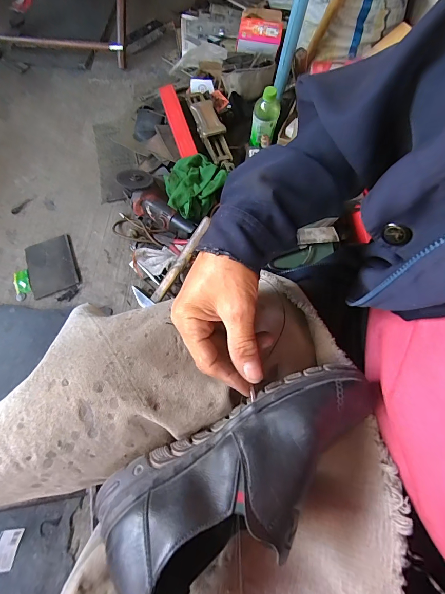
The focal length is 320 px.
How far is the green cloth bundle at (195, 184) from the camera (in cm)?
81.0
